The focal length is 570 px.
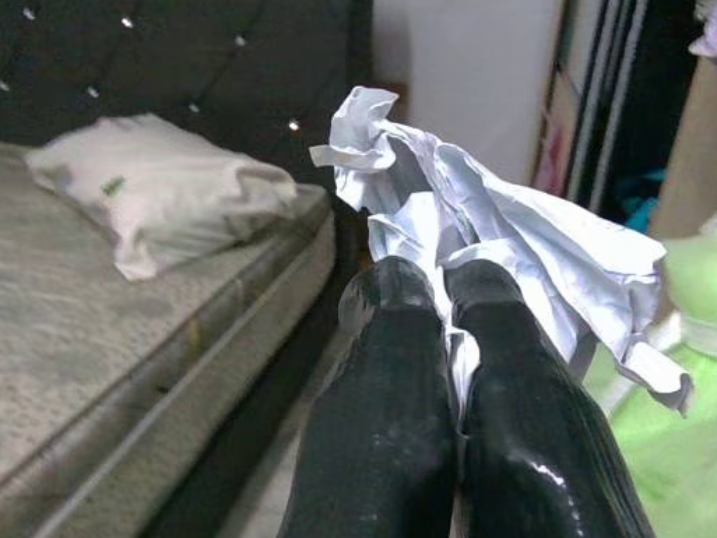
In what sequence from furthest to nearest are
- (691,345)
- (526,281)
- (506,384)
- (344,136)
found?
(691,345), (344,136), (526,281), (506,384)

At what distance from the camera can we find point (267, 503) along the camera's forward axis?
3.342 feet

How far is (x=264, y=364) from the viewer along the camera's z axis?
108.0 cm

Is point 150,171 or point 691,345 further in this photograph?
point 150,171

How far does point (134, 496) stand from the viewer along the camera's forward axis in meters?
0.733

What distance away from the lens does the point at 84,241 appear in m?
1.054

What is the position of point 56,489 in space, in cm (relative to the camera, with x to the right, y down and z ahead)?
(-31.9, 23.4, 62.2)

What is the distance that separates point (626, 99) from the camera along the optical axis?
76.7 cm

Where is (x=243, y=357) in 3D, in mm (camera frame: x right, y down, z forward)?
(-195, 150, 985)

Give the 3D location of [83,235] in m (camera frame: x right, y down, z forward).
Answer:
(-0.507, -0.063, 1.071)

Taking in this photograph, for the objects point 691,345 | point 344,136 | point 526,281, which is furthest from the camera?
point 691,345

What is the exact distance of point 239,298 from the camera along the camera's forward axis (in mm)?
965

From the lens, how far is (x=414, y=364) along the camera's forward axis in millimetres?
64

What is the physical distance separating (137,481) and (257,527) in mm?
313

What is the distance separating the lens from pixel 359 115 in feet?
0.447

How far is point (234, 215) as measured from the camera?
1023 millimetres

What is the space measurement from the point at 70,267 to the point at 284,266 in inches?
14.57

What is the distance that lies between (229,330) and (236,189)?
260 millimetres

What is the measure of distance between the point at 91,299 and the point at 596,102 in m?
0.801

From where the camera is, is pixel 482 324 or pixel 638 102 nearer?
pixel 482 324

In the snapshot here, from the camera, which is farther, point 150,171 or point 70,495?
point 150,171

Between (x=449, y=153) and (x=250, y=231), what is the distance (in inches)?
38.71

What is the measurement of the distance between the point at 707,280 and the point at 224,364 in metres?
0.693
